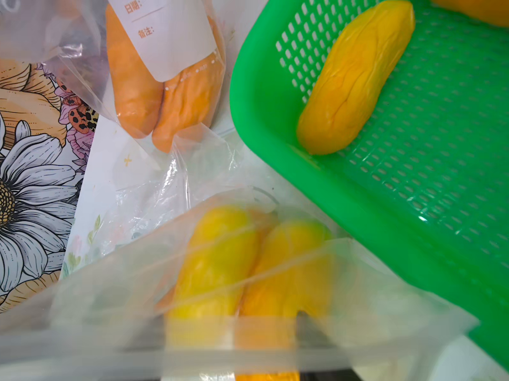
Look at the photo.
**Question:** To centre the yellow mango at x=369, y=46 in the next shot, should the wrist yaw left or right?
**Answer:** Right

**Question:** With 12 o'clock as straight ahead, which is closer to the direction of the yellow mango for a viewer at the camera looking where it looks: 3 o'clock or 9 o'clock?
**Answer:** 3 o'clock

